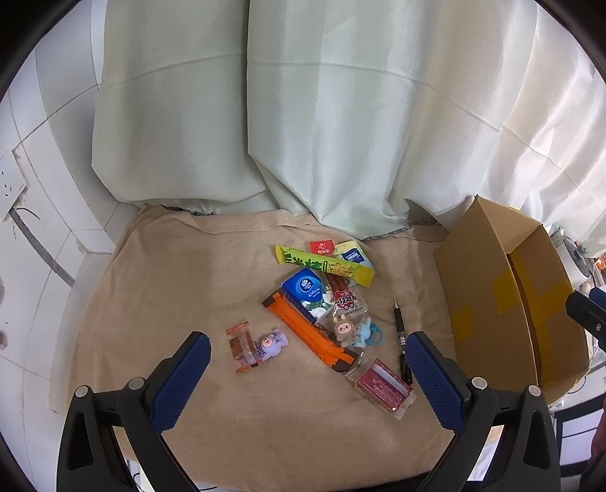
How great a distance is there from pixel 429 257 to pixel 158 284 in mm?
512

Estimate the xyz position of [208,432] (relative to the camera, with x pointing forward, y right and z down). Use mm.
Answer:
(230, -126, 234)

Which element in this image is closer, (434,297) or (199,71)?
(199,71)

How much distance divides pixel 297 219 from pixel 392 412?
0.35 meters

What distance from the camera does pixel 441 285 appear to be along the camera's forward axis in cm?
37.6

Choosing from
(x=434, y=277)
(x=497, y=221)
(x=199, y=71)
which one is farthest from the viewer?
(x=434, y=277)

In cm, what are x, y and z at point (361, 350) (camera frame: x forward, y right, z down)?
(30.4, 8.4, 13.0)

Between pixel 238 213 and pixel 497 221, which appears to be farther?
pixel 238 213

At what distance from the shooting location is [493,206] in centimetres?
27.3

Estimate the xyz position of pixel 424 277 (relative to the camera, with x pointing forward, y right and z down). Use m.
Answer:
(0.392, 0.228, 0.034)

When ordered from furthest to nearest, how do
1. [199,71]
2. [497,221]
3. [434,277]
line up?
[434,277] → [497,221] → [199,71]

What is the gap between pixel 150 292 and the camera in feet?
1.11

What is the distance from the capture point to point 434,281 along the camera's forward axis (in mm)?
384

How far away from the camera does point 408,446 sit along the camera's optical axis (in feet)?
0.71

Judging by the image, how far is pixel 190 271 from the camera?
0.37m

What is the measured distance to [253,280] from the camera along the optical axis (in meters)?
0.37

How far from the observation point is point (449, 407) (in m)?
0.06

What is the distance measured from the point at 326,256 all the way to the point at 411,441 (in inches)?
12.38

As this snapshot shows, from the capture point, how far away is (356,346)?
30.3 centimetres

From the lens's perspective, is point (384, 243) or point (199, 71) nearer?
point (199, 71)

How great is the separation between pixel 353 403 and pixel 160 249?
420mm

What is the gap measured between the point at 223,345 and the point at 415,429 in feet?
1.01

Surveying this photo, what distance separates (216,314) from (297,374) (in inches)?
5.94
